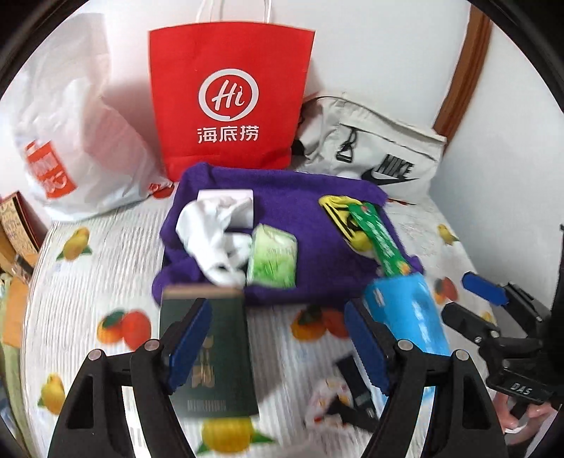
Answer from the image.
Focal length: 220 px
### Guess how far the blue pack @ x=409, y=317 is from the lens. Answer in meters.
The blue pack @ x=409, y=317 appears at a camera distance of 0.20 meters.

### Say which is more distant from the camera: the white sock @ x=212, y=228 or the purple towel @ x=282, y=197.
For the white sock @ x=212, y=228 versus the purple towel @ x=282, y=197, the deeper object is the purple towel.

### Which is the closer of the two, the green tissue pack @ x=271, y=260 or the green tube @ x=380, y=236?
Comparing the green tissue pack @ x=271, y=260 with the green tube @ x=380, y=236, the nearer to the camera is the green tissue pack.

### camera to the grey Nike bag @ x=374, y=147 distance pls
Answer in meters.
The grey Nike bag @ x=374, y=147 is at a depth of 0.33 meters.

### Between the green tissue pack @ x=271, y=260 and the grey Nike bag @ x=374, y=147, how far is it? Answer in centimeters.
The estimated distance from the green tissue pack @ x=271, y=260 to the grey Nike bag @ x=374, y=147 is 28 centimeters.

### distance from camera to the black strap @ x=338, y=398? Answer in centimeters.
Seen from the camera, the black strap @ x=338, y=398 lies at a depth of 19 centimeters.

